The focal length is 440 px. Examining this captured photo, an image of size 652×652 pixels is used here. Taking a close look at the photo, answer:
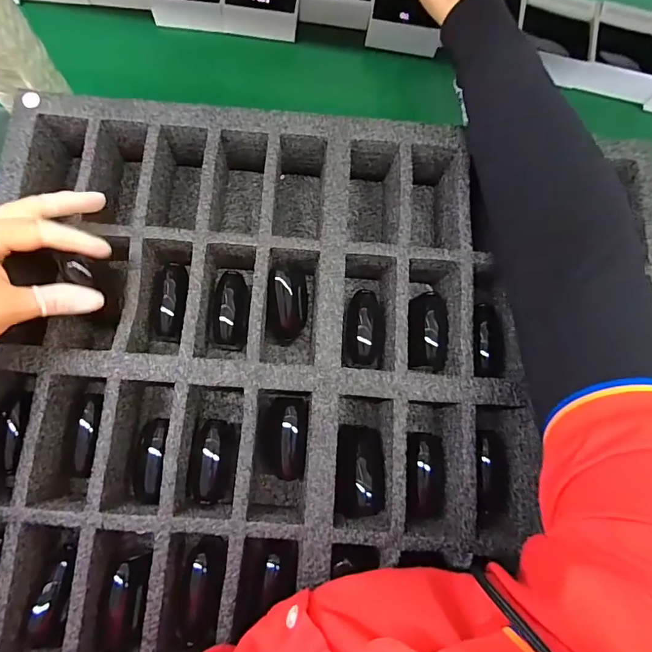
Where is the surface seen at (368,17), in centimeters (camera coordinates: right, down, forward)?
(4.4, -33.4, 46.5)

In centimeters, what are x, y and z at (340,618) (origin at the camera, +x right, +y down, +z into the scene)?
(0.7, 16.3, 24.9)

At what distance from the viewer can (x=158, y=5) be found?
0.447 m

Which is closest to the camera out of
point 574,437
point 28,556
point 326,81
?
point 574,437

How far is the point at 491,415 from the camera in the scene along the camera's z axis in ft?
1.266

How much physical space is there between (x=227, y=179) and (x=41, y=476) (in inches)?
11.43

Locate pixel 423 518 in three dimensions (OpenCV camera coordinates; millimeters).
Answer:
(69, 138, 323)

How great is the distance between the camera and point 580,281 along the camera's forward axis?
1.022 ft

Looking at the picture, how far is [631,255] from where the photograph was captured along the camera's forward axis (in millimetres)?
290

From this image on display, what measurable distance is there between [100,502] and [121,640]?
97mm

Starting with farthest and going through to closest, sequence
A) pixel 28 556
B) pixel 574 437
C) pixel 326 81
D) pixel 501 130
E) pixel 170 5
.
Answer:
1. pixel 326 81
2. pixel 170 5
3. pixel 501 130
4. pixel 28 556
5. pixel 574 437

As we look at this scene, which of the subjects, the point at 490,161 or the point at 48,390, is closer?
the point at 48,390

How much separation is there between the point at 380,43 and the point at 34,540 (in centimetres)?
56.2

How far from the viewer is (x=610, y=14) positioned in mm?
488

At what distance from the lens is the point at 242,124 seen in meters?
0.351

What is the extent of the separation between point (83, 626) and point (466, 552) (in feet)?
0.841

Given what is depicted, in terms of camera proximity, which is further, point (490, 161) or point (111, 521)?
point (490, 161)

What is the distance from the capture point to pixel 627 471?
8.08 inches

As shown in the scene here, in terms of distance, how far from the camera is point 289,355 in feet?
1.248

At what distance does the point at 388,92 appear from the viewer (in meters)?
0.517

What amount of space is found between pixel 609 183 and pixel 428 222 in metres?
0.149

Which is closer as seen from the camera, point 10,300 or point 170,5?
point 10,300

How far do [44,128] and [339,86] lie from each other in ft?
1.129
